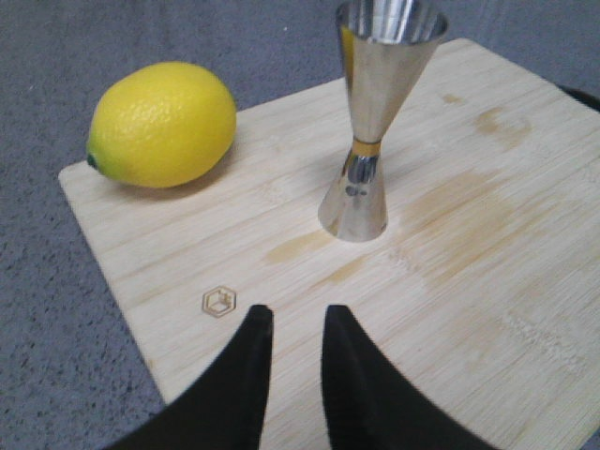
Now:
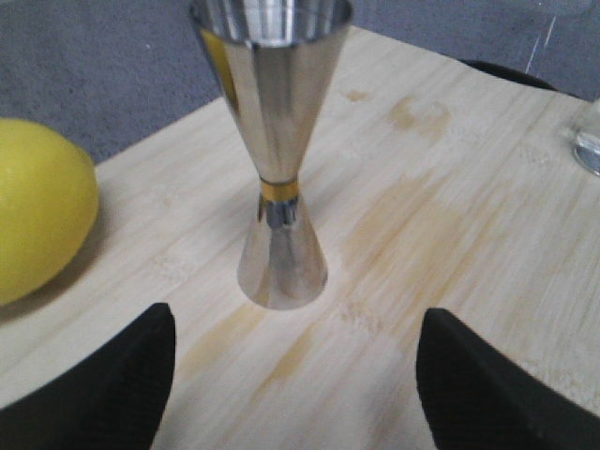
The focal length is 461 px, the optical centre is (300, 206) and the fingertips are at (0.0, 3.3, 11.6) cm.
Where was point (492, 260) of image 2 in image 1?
[525, 247]
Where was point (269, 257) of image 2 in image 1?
[345, 199]
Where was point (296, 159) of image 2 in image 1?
[382, 127]
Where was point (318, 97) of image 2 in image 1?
[409, 84]
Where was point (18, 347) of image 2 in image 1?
[164, 218]
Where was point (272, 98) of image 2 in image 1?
[376, 79]
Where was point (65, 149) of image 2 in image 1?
[222, 92]
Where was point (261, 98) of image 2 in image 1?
[368, 77]
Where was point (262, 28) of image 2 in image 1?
[381, 30]
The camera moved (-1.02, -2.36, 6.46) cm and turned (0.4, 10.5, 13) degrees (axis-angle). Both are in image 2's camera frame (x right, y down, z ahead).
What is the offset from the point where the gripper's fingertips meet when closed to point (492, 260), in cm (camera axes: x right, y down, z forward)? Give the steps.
In image 1: (525, 247)
Lens distortion: small
Without the rotation = (525, 247) rotated by (-0.4, -10.5, -13) degrees = (432, 208)
Disparity in x = 432 − 492 = -60 px
Pixels from centre = 432 − 300 = 132 px
Depth = (focal length × move right − pixels from centre × move ahead) / disparity = (461 × (-1.02) − 132 × 6.46) / (-60) = (-470.22 − 852.72) / (-60) = -1322.94 / (-60) = 22.0 cm
Right of the camera = (x − centre x) × depth / focal length = (492 − 300) × 22.0 / 461 = 9.2 cm
Down from the camera = (y − centre y) × depth / focal length = (260 − 206) × 22.0 / 461 = 2.6 cm
Offset = (right, down, depth) − fingertips = (9.2, 2.6, 22.0) − (0.0, 3.3, 11.6) = (9.2, -0.7, 10.4) cm
Would closing now pinch that exact spot? no
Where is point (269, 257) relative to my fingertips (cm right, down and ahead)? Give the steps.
In image 1: (345, 199)
Lens distortion: small
Without the rotation = (345, 199) rotated by (-0.4, -10.5, -13) degrees = (259, 202)
Disparity in y = 202 − 257 = -55 px
Pixels from centre = 202 − 206 = -4 px
Depth = (focal length × move down − pixels from centre × move ahead) / disparity = (461 × (-2.36) − (-4) × 6.46) / (-55) = (-1087.96 − (-25.84)) / (-55) = -1062.12 / (-55) = 19.3 cm
Right of the camera = (x − centre x) × depth / focal length = (269 − 300) × 19.3 / 461 = -1.3 cm
Down from the camera = (y − centre y) × depth / focal length = (257 − 206) × 19.3 / 461 = 2.1 cm
Offset = (right, down, depth) − fingertips = (-1.3, 2.1, 19.3) − (0.0, 3.3, 11.6) = (-1.3, -1.2, 7.7) cm
Would closing now pinch that exact spot? no
